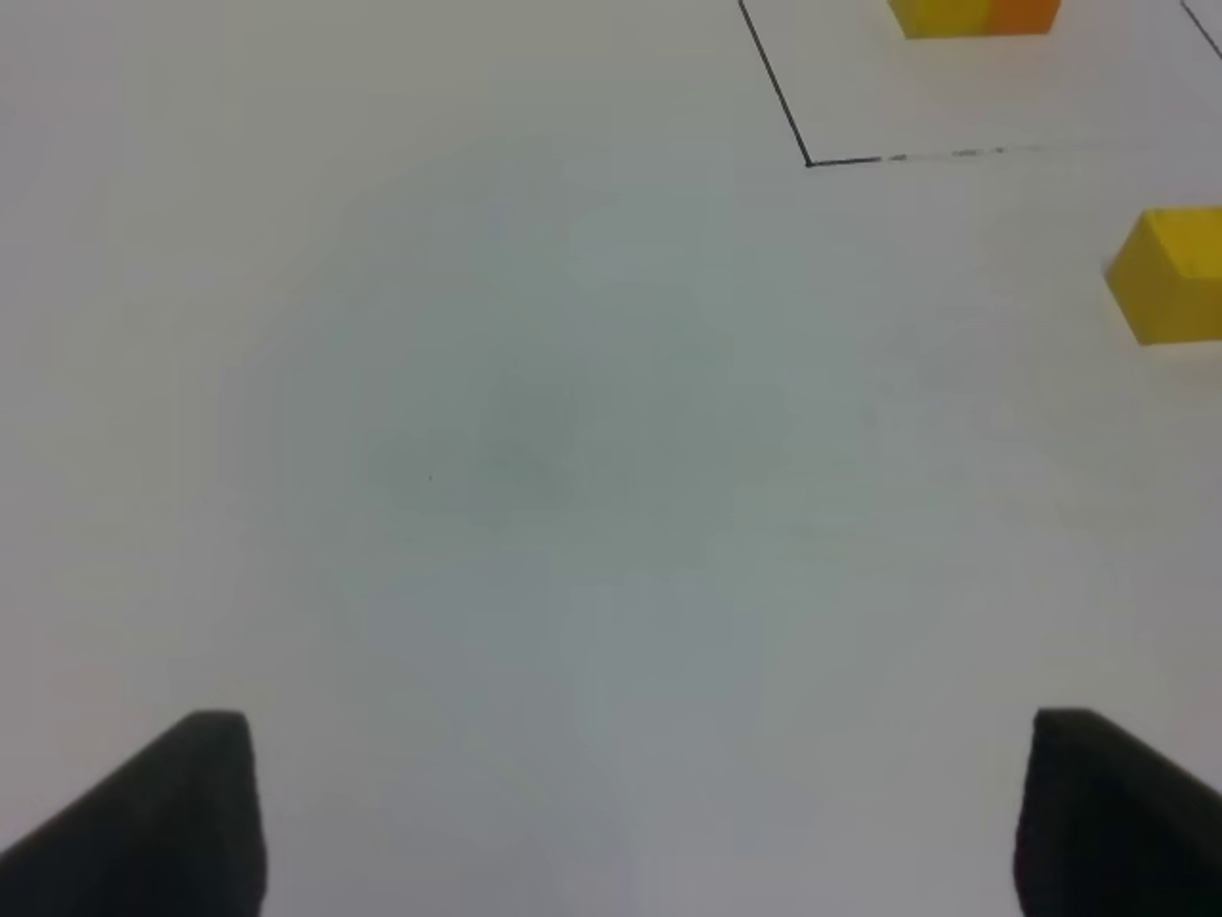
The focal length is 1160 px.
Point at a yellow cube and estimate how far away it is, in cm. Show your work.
Location: (1165, 277)
Endpoints: (1164, 211), (1164, 342)
Span in pixels = 342 − 211 = 131 px
Actual span ≈ 5.0 cm
Depth = focal length × actual span ÷ span in pixels = 1160 × 5.0 ÷ 131 = 44.3 cm
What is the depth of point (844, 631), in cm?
37.5
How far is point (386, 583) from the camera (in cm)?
38.1
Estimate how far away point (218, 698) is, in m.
0.354
